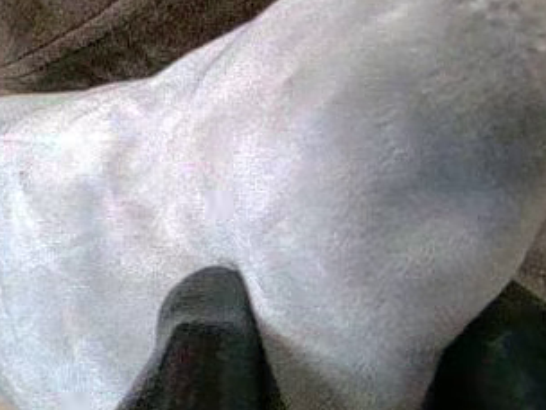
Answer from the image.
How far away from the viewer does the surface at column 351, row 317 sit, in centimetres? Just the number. 7.1
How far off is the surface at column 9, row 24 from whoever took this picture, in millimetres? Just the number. 223
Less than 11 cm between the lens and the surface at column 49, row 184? no
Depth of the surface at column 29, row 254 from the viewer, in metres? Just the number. 0.154
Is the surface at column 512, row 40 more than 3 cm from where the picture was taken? yes
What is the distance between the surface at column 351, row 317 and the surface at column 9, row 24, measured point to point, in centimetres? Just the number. 18.7
